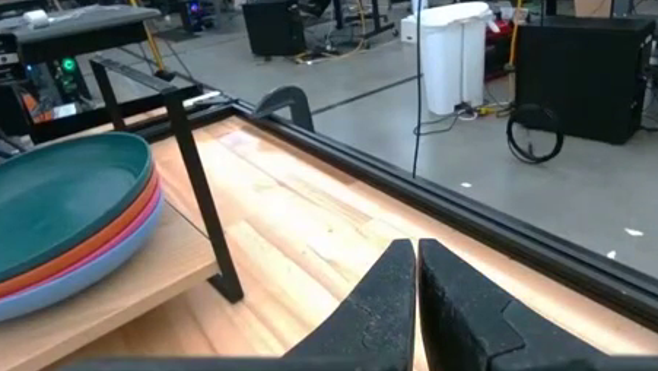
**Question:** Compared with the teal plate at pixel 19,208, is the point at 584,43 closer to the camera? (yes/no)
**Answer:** no

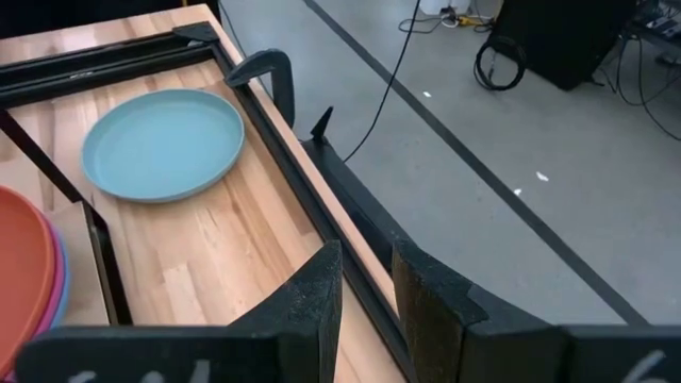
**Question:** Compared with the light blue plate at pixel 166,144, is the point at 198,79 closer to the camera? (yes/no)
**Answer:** no

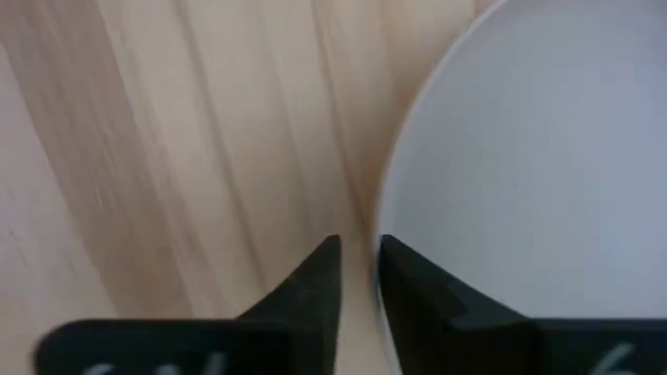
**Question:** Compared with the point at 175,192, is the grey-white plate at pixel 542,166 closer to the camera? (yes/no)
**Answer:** no

